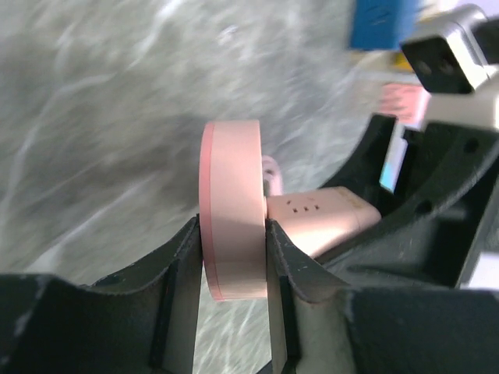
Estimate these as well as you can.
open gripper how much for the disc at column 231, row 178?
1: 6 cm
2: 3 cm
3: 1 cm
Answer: 2
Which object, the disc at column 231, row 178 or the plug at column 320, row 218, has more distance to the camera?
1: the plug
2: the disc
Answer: 1
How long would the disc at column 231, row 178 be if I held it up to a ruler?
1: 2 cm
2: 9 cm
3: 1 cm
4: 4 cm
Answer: 2
